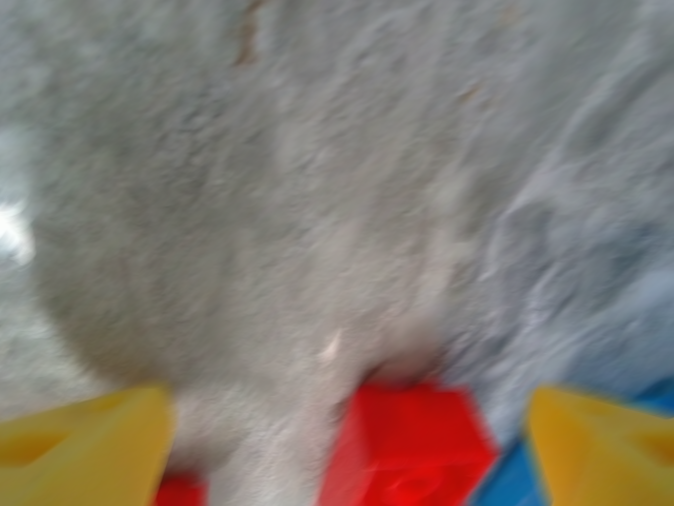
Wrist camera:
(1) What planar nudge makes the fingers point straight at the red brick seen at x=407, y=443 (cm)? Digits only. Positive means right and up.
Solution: 1.3, -0.7
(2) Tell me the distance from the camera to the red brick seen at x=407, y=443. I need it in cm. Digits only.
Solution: 9.3
